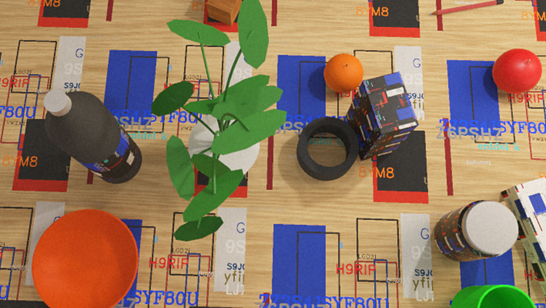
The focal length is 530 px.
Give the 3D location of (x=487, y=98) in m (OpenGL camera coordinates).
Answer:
(0.404, 0.105, -1.017)

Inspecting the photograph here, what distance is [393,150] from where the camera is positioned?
0.965 metres

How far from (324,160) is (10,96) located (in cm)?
60.1

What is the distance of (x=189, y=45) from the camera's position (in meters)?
1.030

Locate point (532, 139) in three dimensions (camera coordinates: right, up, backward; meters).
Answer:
(0.478, 0.027, -0.999)

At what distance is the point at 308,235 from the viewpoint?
944mm

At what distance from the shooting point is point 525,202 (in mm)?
915

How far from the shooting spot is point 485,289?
83.0cm

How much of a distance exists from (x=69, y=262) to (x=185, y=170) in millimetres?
293

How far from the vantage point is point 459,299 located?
0.893 meters

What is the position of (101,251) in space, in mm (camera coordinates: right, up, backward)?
(-299, -169, -923)

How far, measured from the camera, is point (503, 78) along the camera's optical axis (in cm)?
97.2

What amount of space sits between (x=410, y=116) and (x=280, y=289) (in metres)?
0.363

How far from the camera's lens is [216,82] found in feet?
3.319

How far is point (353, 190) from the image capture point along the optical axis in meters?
0.966
